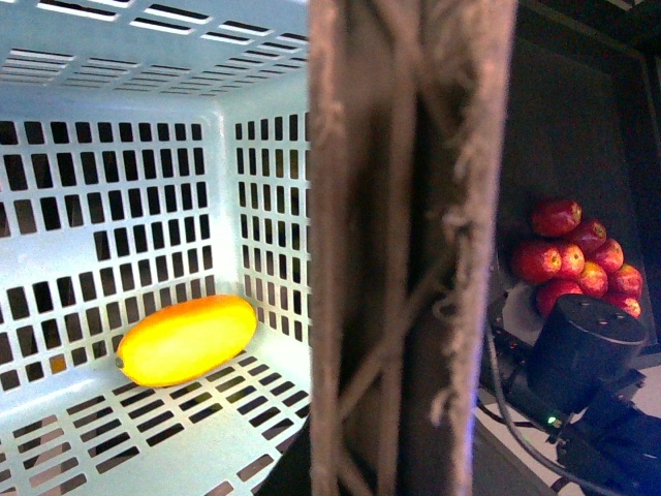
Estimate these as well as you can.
the yellow mango width across = 6.0 centimetres
the yellow mango measured length = 11.0 centimetres
